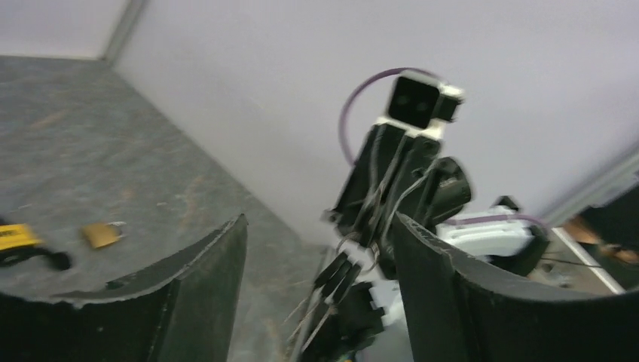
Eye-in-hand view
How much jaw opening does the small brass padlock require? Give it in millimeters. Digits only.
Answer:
47
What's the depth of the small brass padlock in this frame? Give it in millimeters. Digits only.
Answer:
443
